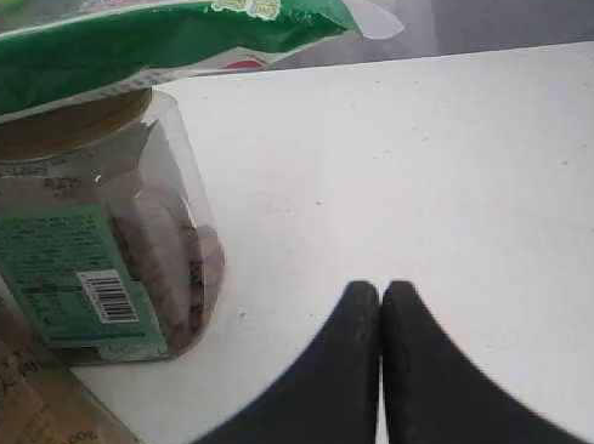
Project the fingertip-to-jar seen at 100,242 vector onto the approach axis: how long is it? 16.8 cm.
The jar seen at 100,242, left or right of the fingertips, and how much? Left 13.3 cm.
